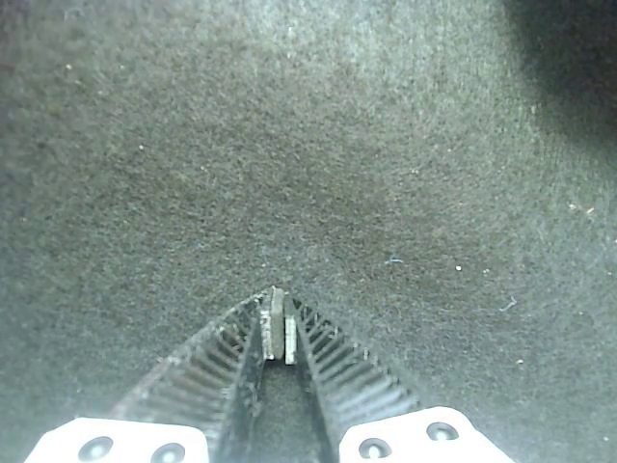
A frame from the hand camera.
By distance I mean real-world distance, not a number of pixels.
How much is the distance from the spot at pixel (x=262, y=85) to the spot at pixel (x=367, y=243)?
5.3 cm

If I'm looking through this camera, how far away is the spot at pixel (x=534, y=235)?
13.4 cm

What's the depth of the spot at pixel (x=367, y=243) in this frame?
12.9 cm

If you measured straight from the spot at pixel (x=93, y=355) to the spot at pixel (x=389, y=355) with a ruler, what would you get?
8.6 cm

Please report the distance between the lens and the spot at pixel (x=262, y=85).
11.7 cm

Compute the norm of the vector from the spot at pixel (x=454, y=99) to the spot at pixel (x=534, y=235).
4.9 cm

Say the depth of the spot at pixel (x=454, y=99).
12.2 cm

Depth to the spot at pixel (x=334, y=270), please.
12.9 cm

